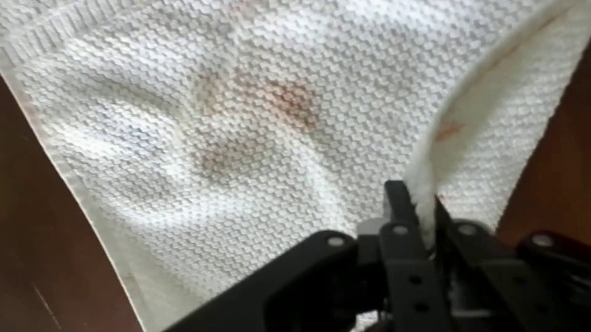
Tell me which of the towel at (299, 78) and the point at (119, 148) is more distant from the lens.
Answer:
The point at (119, 148)
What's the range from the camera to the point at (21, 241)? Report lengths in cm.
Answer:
29.8 centimeters
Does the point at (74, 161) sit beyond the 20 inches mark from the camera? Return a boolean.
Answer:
False
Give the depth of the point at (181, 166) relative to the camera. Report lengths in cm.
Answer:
23.2 centimeters
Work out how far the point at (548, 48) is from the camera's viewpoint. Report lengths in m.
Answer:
0.155 meters
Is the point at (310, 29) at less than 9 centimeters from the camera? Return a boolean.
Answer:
False
